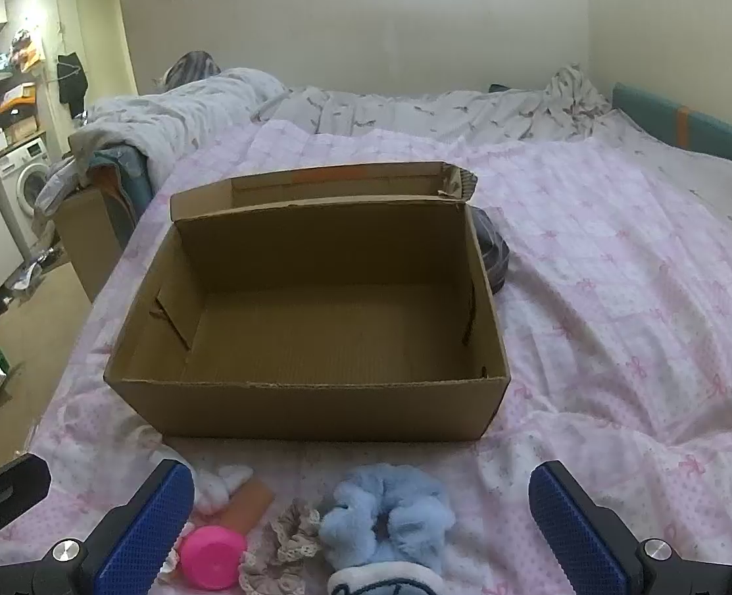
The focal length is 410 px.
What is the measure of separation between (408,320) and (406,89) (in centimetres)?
154.8

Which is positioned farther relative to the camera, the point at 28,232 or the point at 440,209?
the point at 28,232

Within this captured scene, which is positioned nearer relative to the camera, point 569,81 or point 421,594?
point 421,594

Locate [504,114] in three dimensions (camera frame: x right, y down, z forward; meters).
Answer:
(0.482, -0.659, 1.276)

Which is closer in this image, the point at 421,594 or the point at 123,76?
the point at 421,594

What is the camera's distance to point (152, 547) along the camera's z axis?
0.07m

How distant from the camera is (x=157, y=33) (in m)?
1.38

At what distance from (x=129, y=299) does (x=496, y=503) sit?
1.583 feet

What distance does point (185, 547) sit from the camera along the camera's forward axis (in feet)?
0.65

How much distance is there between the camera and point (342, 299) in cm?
41.8

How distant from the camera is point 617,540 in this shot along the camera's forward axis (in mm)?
60

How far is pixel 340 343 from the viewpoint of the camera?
0.38 metres

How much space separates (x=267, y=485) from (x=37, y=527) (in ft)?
0.71

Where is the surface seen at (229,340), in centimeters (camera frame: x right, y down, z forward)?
(-13.7, 4.1, 39.1)

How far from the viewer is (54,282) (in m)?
1.79

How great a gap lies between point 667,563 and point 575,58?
6.713ft

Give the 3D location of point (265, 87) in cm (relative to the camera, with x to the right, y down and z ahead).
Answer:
(-33.7, -73.0, 122.7)

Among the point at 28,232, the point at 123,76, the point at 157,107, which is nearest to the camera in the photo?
the point at 157,107

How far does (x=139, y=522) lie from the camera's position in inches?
2.72

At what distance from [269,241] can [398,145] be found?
23.83 inches

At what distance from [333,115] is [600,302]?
3.154 feet

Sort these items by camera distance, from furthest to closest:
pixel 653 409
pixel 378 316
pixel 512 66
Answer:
pixel 512 66, pixel 378 316, pixel 653 409

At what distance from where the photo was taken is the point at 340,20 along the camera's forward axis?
1440 millimetres
